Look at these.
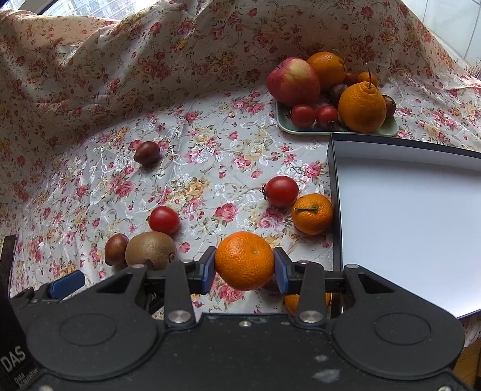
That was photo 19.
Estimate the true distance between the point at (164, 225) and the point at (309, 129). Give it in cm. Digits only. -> 23
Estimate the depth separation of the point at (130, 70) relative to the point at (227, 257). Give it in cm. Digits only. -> 19
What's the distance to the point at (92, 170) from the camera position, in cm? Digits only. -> 33
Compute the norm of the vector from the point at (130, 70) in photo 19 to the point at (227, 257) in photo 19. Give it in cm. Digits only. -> 37
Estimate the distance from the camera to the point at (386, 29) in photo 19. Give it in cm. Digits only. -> 26
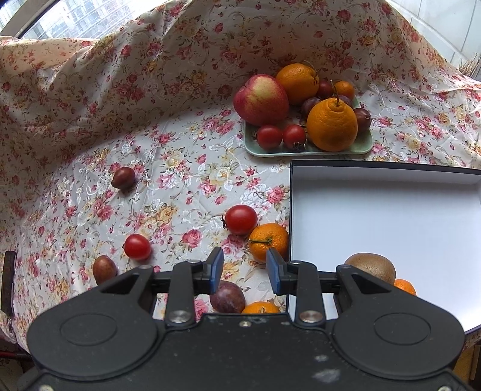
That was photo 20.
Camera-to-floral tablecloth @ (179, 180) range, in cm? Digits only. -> 31
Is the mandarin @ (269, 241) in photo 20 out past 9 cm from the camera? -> Yep.
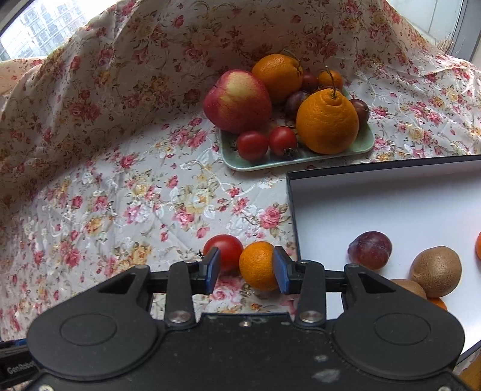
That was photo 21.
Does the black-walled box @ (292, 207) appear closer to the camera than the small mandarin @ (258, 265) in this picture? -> Nope.
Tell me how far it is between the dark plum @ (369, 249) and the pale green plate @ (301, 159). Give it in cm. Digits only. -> 12
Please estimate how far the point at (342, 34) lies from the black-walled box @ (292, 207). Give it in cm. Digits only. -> 29
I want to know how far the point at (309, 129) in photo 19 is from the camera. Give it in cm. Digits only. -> 30
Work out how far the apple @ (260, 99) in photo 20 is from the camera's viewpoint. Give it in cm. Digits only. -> 27
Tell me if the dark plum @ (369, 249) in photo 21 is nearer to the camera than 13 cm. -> Nope.
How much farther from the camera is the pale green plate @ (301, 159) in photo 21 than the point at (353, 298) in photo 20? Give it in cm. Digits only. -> 17
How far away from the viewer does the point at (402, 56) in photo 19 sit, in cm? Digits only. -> 30
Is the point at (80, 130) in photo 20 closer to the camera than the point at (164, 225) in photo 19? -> Nope.
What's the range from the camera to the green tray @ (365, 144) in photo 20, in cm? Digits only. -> 28
